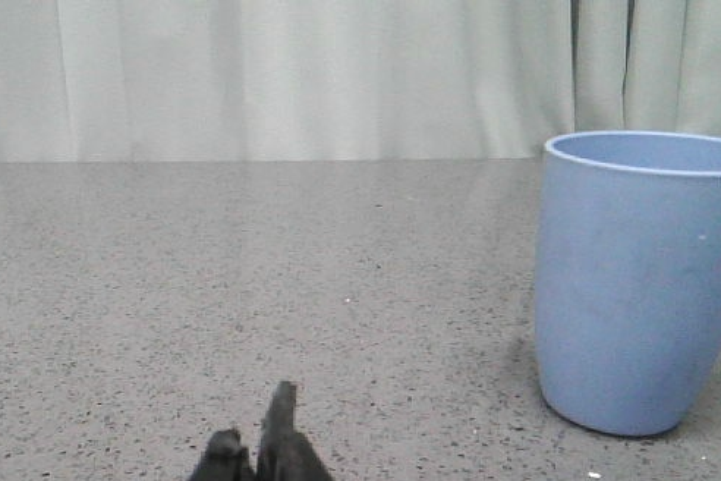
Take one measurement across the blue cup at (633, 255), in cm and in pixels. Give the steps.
True size ≈ 12.1 cm
Edge pixels: (633, 132), (633, 436)
Size in pixels = 436 − 132 = 304 px
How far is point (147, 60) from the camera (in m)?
0.723
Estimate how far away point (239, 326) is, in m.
0.381
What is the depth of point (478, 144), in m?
0.766
